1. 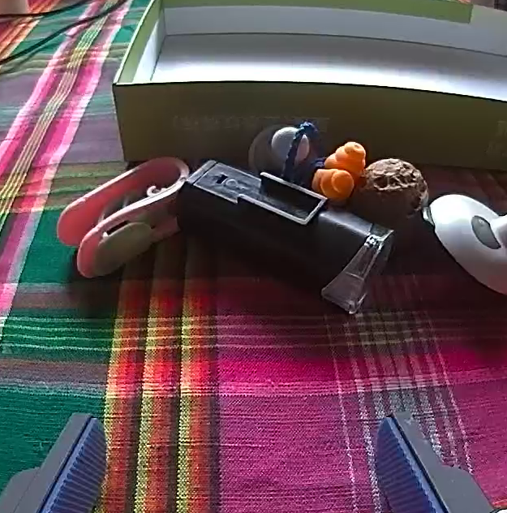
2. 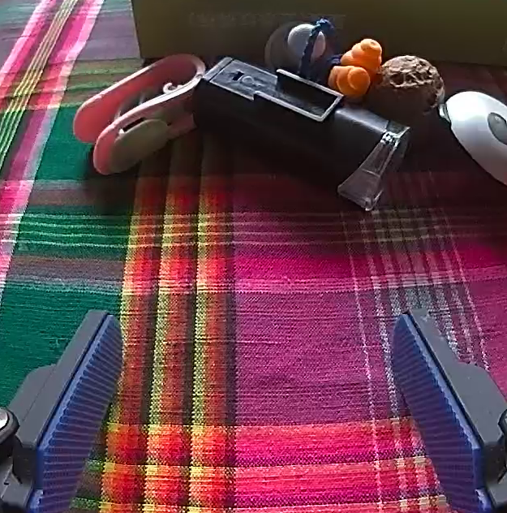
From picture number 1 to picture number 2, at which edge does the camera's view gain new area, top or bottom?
Bottom.

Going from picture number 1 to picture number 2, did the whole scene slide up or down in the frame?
Up.

